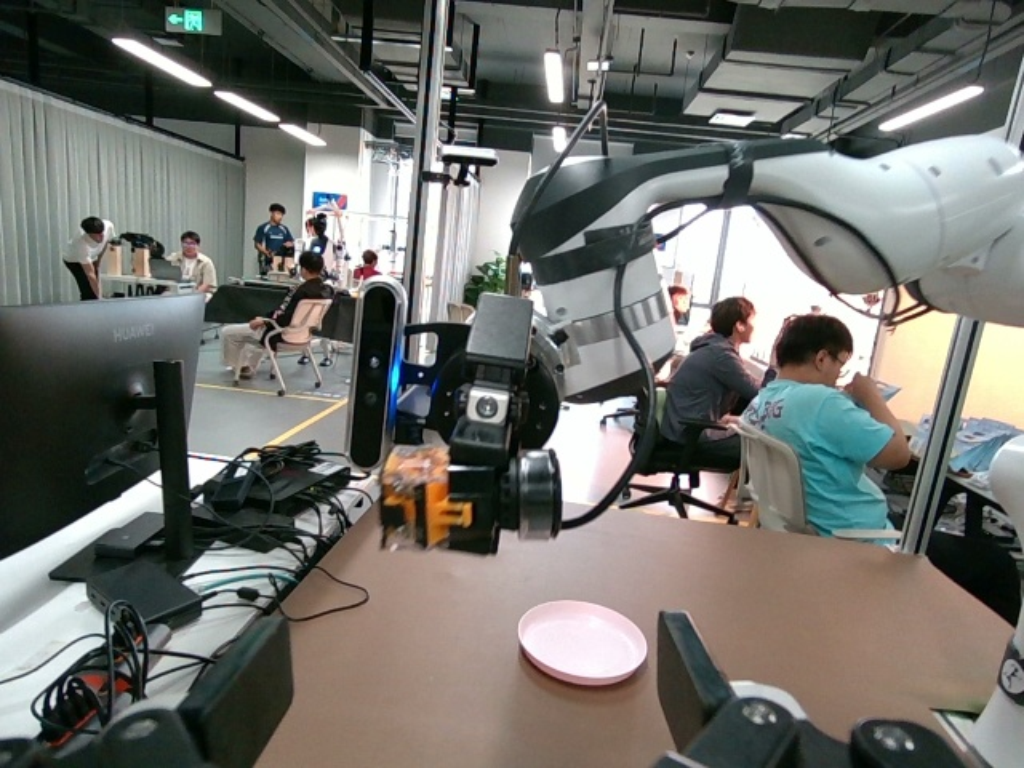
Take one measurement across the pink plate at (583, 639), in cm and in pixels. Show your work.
True span ≈ 18.6 cm
Edges: (517, 635), (647, 653)
Span in pixels = √((647 - 517)² + (653 - 635)²) = 131 px
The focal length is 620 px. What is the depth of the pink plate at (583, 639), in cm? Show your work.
Depth = focal length × true span / span in pixels = 620 × 18.6 / 131 = 88.0 cm
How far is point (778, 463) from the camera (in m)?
2.015
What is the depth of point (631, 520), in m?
1.439
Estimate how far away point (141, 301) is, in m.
0.964
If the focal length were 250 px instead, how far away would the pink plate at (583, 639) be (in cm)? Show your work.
Depth = focal length × true span / span in pixels = 250 × 18.6 / 131 = 35.5 cm
